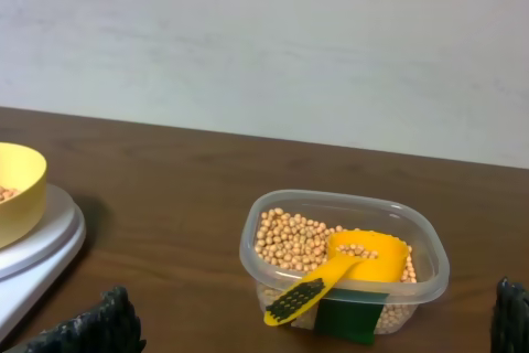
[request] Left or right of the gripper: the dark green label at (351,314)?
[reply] right
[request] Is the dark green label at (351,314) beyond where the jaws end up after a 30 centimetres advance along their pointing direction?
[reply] nope
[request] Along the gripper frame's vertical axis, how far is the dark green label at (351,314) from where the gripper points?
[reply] 11.8 centimetres down
